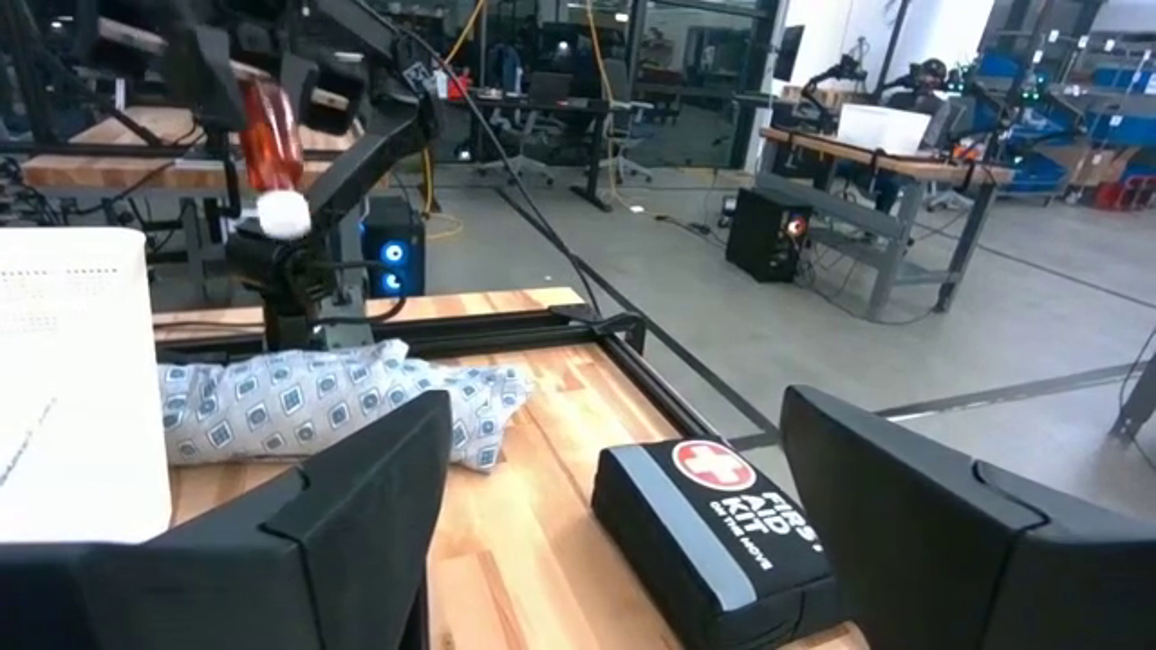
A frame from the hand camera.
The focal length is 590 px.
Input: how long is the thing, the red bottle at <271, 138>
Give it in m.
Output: 0.113 metres.
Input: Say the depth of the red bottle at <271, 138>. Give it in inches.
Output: 15.1 inches.
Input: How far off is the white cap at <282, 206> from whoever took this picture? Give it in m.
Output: 0.373 metres.
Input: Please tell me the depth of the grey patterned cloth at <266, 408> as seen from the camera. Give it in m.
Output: 0.475 metres.
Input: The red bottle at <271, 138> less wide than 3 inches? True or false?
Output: True.
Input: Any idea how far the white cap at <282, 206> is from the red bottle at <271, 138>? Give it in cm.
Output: 5.1 centimetres.
